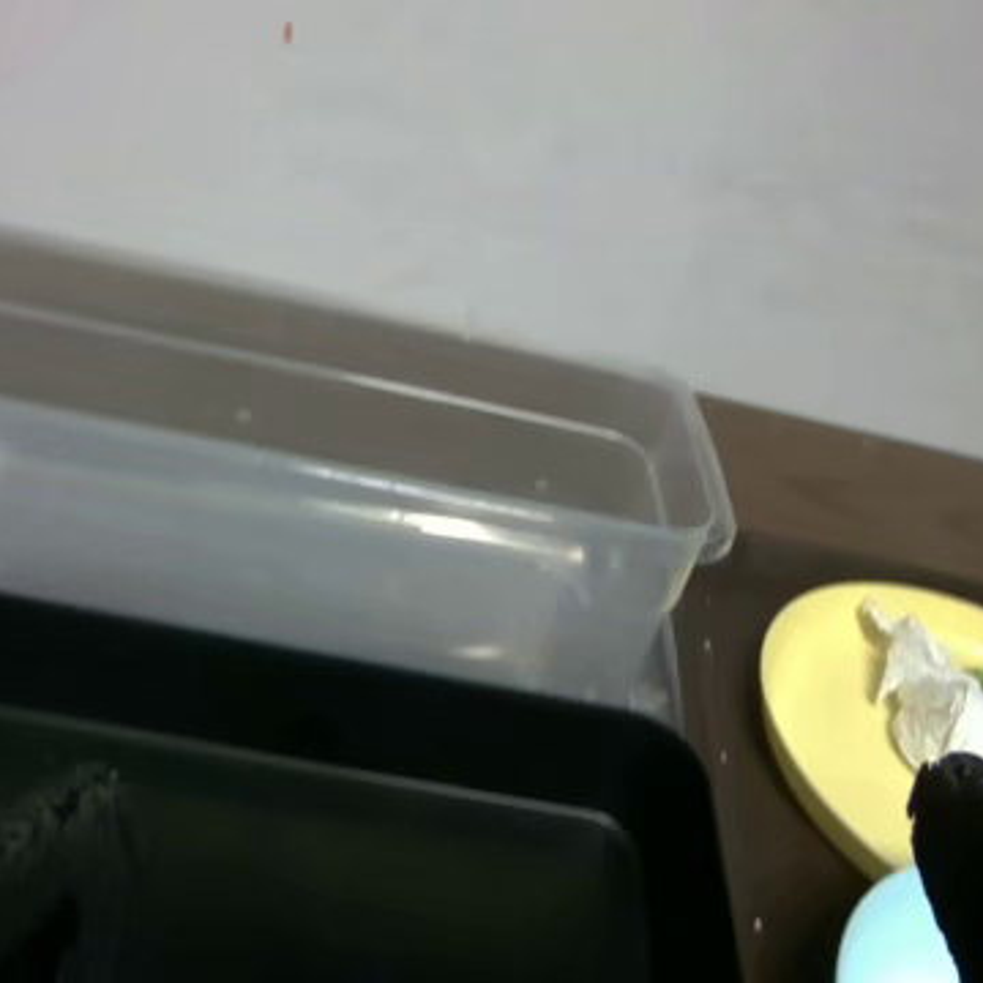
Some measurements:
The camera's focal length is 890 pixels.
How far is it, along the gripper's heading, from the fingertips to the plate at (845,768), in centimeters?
18.1 centimeters
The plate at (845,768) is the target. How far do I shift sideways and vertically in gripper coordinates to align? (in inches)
Right 4.8 inches; down 6.5 inches
